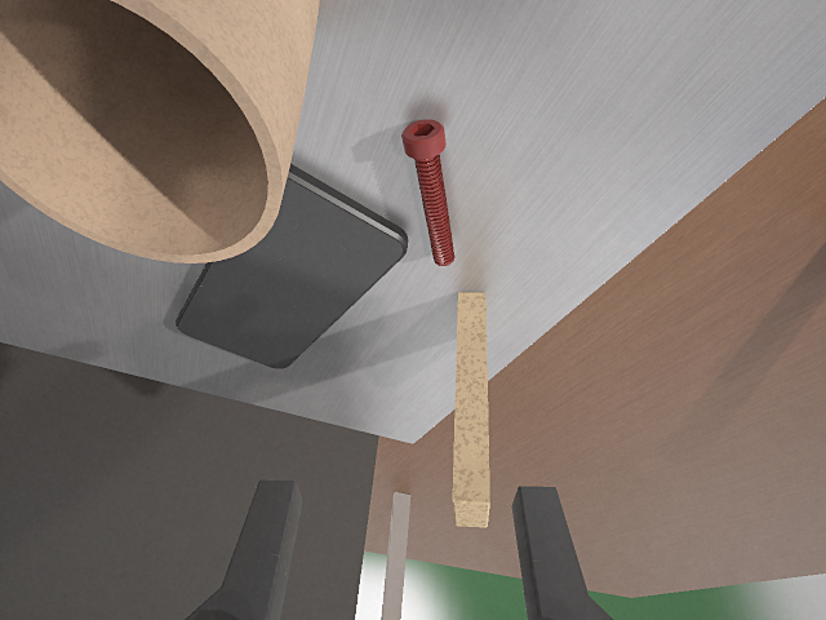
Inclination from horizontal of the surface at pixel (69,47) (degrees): 84
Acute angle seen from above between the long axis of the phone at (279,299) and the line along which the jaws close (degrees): 56
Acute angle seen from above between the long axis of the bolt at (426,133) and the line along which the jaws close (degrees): 79
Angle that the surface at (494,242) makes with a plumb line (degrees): 90
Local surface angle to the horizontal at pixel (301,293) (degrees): 0
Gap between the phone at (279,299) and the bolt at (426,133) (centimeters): 1.1
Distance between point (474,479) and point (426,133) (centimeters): 13.3
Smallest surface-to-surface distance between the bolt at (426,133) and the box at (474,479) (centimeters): 3.2
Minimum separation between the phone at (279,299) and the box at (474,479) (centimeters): 4.0
